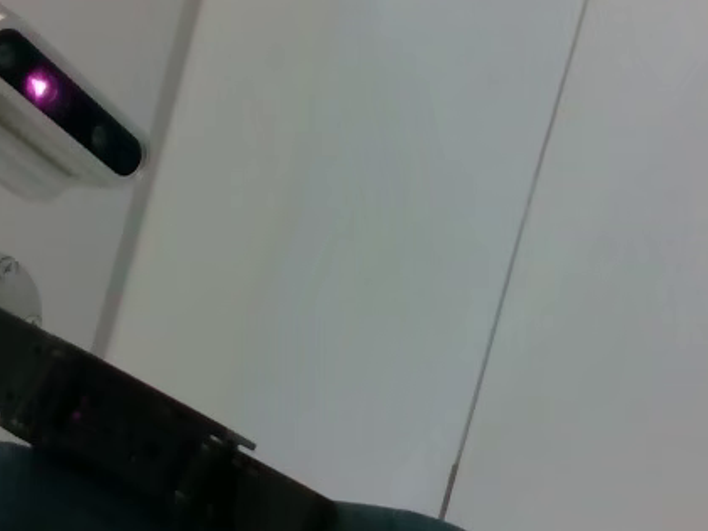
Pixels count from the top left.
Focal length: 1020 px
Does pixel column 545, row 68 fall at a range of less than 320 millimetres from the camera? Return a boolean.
false

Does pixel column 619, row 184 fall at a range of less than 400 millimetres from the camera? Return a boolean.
false

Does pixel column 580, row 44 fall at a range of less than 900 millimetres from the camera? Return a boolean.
true

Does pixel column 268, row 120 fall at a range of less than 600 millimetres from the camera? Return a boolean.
false

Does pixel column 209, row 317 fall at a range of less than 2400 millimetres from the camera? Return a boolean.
true

